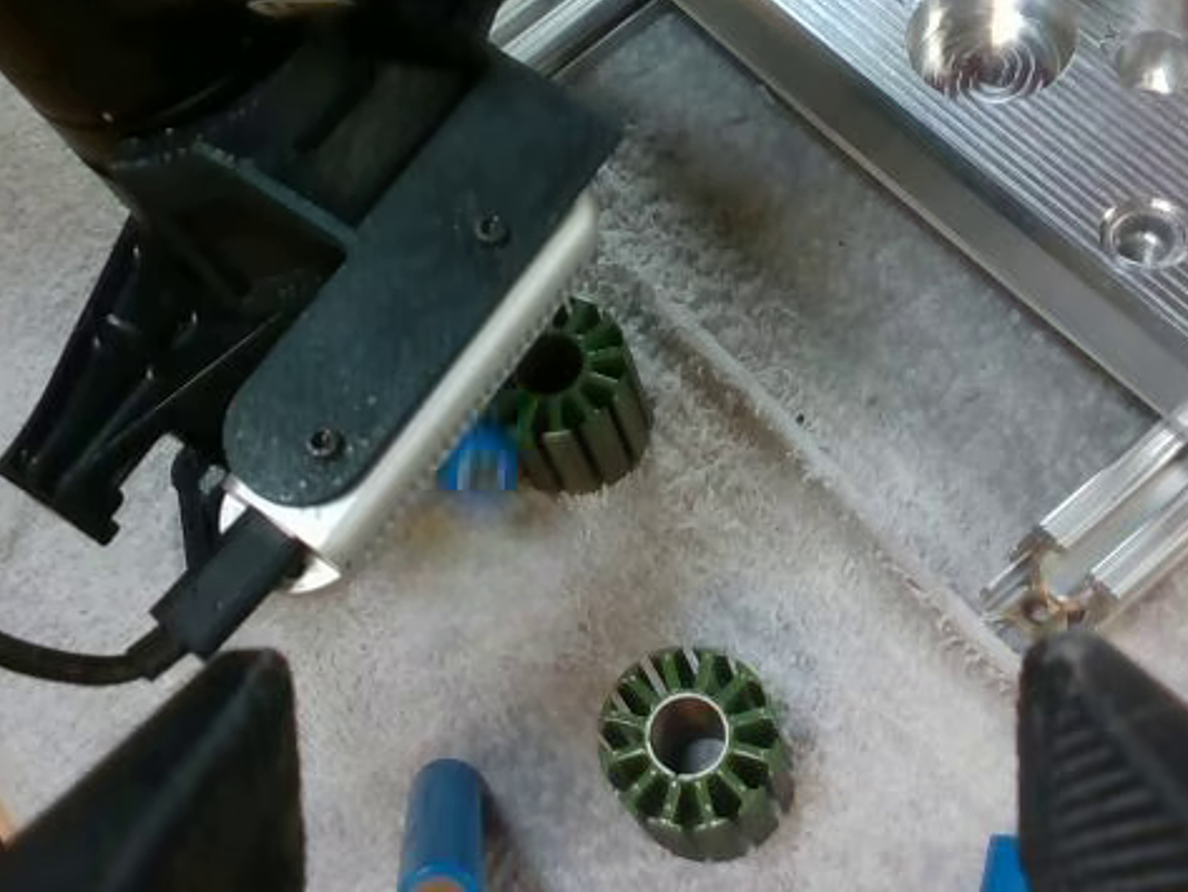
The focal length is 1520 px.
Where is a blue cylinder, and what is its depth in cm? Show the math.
Location: (443, 848)
Endpoints: (408, 825), (483, 825)
Size in pixels = 483 - 408 = 75 px
True size ≈ 1.7 cm
Distance from the camera = focal length * true size / size in pixels = 1520 * 1.7 / 75 = 34.5 cm
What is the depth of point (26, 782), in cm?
40.4
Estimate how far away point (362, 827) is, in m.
0.381
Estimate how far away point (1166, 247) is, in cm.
34.8
